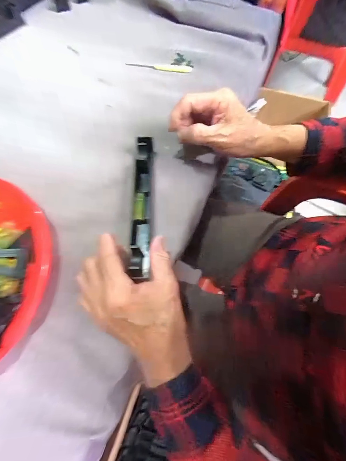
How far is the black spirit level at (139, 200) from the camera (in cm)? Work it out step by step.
Opposite edges: (147, 137), (138, 282)
Physical size ≈ 19.0 cm
Size in pixels = sqrt((147 - 138)^2 + (282 - 137)^2) = 145 px
Focal length ≈ 220 px
Distance = focal length * physical size / size in pixels = 220 * 19.0 / 145 = 28.8 cm
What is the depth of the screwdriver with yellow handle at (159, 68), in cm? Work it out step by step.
Opposite edges: (126, 65), (192, 69)
Physical size ≈ 12.0 cm
Size in pixels = sqrt((192 - 126)^2 + (69 - 65)^2) = 66 px
Distance = focal length * physical size / size in pixels = 220 * 12.0 / 66 = 40.0 cm
